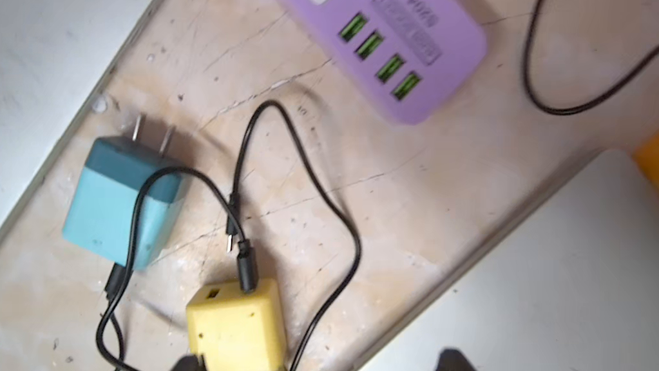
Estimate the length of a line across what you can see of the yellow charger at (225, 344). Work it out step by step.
Physical span ≈ 4.2 cm
Edge pixels: (190, 349), (286, 336)
Apparent span = sqrt((286 - 190)^2 + (349 - 336)^2) = 97 px
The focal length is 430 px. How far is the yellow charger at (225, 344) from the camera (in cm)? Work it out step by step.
Distance from the camera = focal length * physical span / apparent span = 430 * 4.2 / 97 = 18.6 cm
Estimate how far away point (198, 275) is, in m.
0.215
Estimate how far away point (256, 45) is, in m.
0.206
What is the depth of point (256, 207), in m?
0.212
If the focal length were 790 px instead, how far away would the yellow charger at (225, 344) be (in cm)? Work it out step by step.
Distance from the camera = focal length * physical span / apparent span = 790 * 4.2 / 97 = 34.2 cm
